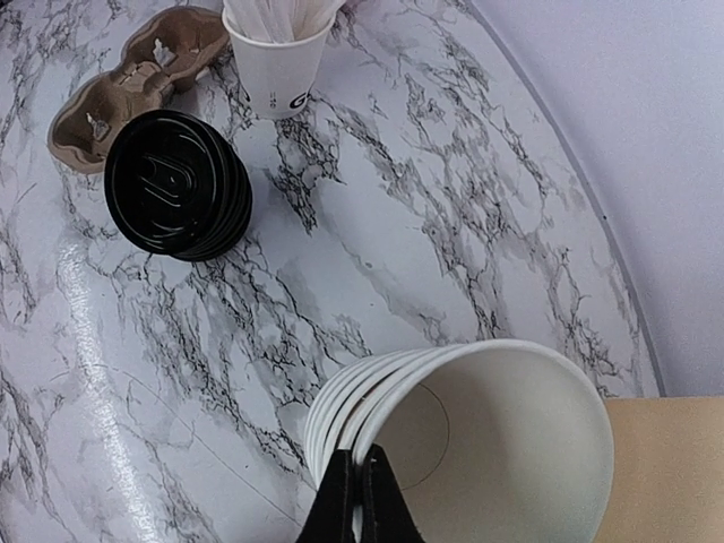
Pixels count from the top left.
* **distance camera to pixel column 381, row 348:** 12 inches.
* **lens-to-pixel column 533, row 320 distance:** 13 inches.
* **pixel column 318, row 117 distance to camera:** 14 inches.
* **larger camera distance pixel column 149, row 88 or pixel column 416, row 497:** Pixel column 149, row 88.
